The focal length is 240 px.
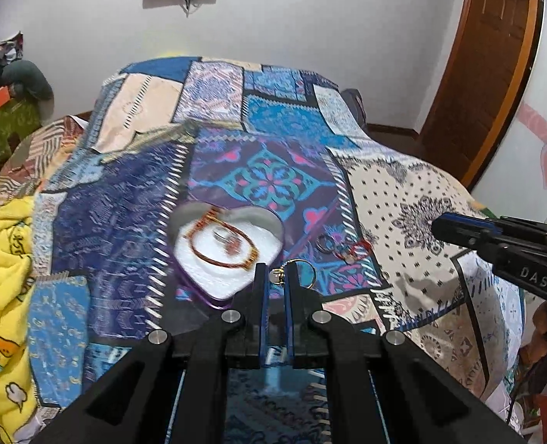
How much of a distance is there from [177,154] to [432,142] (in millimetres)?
2148

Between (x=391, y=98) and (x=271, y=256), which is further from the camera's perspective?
(x=391, y=98)

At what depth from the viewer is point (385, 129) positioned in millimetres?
1799

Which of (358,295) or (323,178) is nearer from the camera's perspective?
(358,295)

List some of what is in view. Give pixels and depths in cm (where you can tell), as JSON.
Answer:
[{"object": "wooden door", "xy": [482, 58]}, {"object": "yellow blanket", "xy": [2, 271]}, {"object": "patchwork bedspread", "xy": [412, 201], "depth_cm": 30.2}, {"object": "gold ring", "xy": [278, 276]}, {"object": "purple heart-shaped jewelry box", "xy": [227, 248], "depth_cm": 18.2}]

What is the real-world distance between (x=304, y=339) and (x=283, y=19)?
150.7cm

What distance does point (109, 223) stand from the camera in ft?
0.652

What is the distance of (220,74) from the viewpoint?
0.582 meters

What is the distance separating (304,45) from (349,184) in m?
1.338

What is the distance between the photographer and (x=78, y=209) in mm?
217

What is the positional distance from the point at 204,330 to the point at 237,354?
0.015 meters

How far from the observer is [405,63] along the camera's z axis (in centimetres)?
132.3

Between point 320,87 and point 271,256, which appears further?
point 320,87

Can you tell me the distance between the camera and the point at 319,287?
8.02 inches

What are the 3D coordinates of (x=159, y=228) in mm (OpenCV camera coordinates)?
(-109, 7, 207)

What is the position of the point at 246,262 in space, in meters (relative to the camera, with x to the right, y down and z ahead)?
(-0.020, 0.030, 0.172)

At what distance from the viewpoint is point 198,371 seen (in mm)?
54

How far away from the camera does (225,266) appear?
164 millimetres
